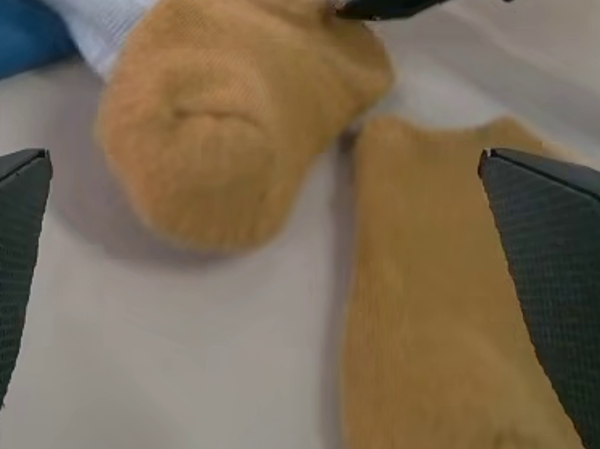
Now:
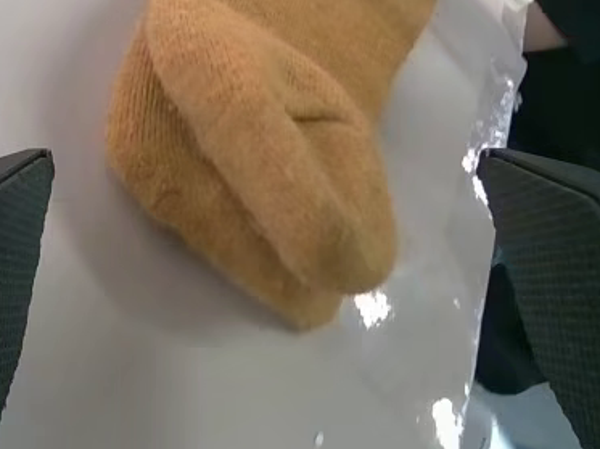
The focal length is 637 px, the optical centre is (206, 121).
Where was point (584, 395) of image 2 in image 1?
on the gripper
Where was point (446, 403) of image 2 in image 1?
out of view
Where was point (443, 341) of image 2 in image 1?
out of view
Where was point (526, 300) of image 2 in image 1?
on the gripper
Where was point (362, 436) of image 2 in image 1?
out of view
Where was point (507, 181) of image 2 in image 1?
on the gripper
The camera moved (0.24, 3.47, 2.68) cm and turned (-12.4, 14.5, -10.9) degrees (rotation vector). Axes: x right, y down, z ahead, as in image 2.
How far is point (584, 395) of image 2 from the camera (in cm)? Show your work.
Same point in image 1: it moves with the camera, so can't triangulate
Depth by eye ≈ 7.4 cm
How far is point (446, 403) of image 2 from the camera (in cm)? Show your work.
Same point in image 1: out of view, so can't triangulate
Depth by eye ≈ 16.0 cm
